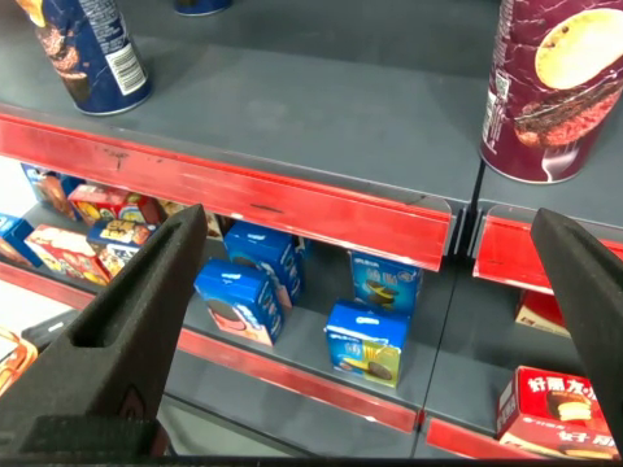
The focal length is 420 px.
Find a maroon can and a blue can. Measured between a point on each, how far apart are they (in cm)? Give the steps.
Maroon can: pixel (573, 43), depth ≈ 19.6 cm
Blue can: pixel (79, 31), depth ≈ 30.5 cm
Difference across the image ≈ 30.5 cm
Depth difference = 30.5 - 19.6 = 10.9 cm
Straight-line distance = √(difference across the image² + depth difference²) = √(30.5² + 10.9²) = 32.4 cm
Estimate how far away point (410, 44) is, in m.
0.39
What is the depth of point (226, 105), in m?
0.35
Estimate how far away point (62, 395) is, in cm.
6.5
